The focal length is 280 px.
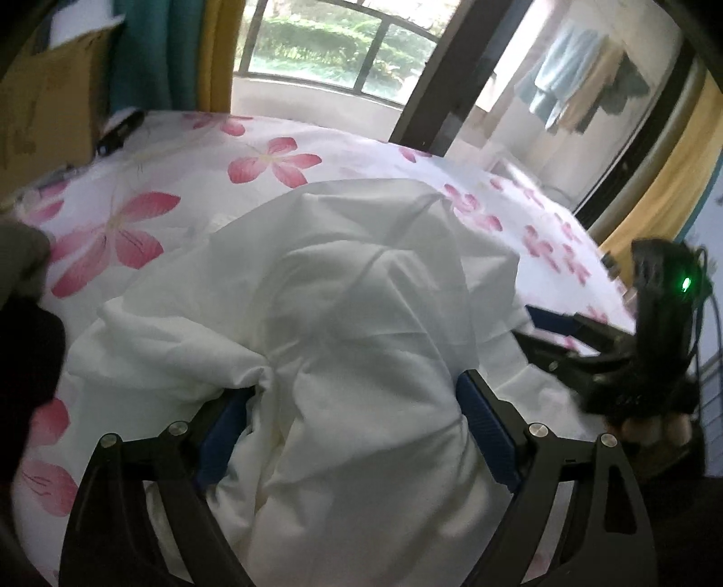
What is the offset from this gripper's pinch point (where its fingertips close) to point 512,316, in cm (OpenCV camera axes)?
(9.4, -2.2, 2.2)

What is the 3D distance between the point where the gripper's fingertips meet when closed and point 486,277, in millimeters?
80

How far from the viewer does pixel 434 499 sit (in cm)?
8.2

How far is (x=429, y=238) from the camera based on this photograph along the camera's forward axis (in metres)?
0.12

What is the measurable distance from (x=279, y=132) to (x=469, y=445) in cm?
33.4

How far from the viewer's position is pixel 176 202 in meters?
0.16

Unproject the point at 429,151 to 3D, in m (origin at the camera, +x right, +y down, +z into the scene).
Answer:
(0.129, -0.268, 0.454)

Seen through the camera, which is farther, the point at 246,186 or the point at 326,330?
the point at 246,186

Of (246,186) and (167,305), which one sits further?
(246,186)

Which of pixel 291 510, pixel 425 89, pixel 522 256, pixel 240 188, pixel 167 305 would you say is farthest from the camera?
pixel 425 89

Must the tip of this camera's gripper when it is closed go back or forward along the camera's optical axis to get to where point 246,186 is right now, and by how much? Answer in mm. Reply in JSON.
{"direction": "forward", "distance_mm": 66}

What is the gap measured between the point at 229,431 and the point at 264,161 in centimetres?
22.9

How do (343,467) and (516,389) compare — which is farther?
(516,389)

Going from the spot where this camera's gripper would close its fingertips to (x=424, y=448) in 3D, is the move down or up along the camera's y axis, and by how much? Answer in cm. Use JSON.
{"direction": "down", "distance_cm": 1.9}

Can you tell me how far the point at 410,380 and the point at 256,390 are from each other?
57 millimetres

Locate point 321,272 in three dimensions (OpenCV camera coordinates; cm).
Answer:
(-1.4, -0.9, 10.2)

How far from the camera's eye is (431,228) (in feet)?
0.40

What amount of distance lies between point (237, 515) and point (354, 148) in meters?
0.36

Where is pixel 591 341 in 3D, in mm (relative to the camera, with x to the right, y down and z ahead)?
(194, 38, 170)

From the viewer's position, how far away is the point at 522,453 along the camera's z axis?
0.203 feet

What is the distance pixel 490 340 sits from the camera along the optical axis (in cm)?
14.0

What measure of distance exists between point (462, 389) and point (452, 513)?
0.05 metres

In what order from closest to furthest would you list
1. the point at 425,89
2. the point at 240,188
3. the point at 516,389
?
the point at 516,389, the point at 240,188, the point at 425,89

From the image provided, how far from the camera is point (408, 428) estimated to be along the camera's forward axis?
0.285ft

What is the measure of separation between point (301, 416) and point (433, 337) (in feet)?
0.19

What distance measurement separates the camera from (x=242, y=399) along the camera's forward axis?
0.09 meters

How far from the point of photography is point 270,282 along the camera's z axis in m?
0.11
